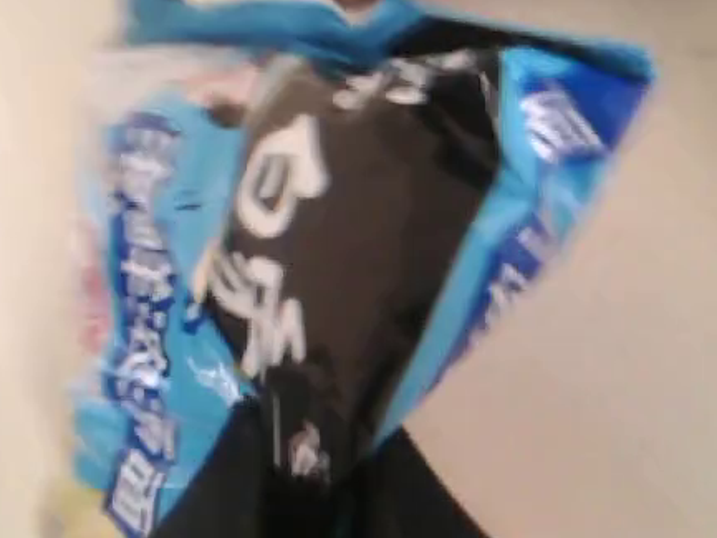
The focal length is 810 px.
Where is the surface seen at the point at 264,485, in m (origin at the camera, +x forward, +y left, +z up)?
(0.090, 0.010, -0.024)

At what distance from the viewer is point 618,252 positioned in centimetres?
17.3

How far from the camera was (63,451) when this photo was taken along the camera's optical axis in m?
0.249

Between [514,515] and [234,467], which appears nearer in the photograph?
[234,467]

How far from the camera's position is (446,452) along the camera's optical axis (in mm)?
188

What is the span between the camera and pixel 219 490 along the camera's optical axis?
9.0cm

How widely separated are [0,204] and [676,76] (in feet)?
0.736

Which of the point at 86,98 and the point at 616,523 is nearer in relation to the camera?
the point at 616,523

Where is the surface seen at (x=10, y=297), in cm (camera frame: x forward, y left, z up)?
(27.5, 11.9, -1.0)

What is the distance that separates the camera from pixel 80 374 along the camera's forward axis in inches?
9.87

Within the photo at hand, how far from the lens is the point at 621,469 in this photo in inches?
6.65

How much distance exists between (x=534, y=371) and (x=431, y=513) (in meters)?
0.102

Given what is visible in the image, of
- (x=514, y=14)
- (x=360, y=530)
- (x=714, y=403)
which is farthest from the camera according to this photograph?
(x=514, y=14)

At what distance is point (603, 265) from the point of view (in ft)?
0.573

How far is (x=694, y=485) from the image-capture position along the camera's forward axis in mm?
162

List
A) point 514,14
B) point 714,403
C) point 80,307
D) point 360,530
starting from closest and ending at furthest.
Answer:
point 360,530 → point 714,403 → point 514,14 → point 80,307

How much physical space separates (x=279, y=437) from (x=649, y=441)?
0.095 metres

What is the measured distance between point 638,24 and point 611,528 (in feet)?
0.342

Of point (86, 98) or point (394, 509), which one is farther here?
point (86, 98)

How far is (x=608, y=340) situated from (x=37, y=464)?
17.9cm

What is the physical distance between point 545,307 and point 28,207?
0.184 meters

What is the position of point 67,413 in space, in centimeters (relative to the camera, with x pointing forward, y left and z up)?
(25.1, 9.0, -4.5)

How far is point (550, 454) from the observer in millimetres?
176
